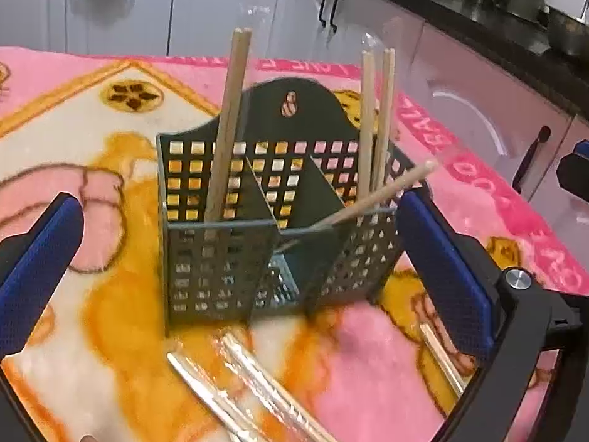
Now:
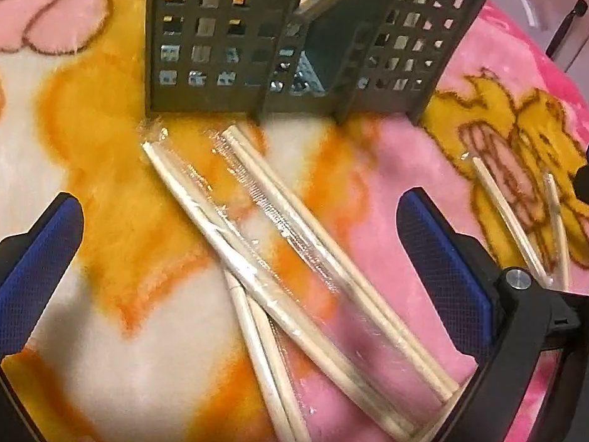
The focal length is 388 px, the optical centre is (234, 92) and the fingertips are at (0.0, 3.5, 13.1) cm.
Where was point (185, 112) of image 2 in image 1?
[194, 323]
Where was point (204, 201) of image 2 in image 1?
[211, 388]
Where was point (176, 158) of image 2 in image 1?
[190, 362]
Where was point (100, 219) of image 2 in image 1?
[143, 402]
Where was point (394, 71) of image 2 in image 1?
[352, 278]
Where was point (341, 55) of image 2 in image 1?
[310, 270]
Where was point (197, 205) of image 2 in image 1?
[206, 392]
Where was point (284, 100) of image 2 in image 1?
[267, 310]
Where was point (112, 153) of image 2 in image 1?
[145, 357]
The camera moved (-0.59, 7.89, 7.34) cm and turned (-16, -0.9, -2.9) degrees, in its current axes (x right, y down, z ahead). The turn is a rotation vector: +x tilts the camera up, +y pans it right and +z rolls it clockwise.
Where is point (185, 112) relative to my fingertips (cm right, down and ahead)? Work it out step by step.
In image 1: (194, 323)
Lens distortion: too large to triangulate
Estimated depth ≈ 19.8 cm
Right of the camera = (x - centre x) × depth / focal length = (185 - 234) × 19.8 / 388 = -2.5 cm
Down from the camera = (y - centre y) × depth / focal length = (112 - 92) × 19.8 / 388 = 1.0 cm
Offset = (right, down, depth) - fingertips = (-2.5, 1.0, 19.8) - (0.0, 3.5, 13.1) = (-2.5, -2.5, 6.7) cm
Between the fingers? no
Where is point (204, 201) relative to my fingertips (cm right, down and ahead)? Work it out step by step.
In image 1: (211, 388)
Lens distortion: too large to triangulate
Estimated depth ≈ 15.5 cm
Right of the camera = (x - centre x) × depth / focal length = (204 - 234) × 15.5 / 388 = -1.2 cm
Down from the camera = (y - centre y) × depth / focal length = (201 - 92) × 15.5 / 388 = 4.4 cm
Offset = (right, down, depth) - fingertips = (-1.2, 4.4, 15.5) - (0.0, 3.5, 13.1) = (-1.2, 0.9, 2.4) cm
Between the fingers? no
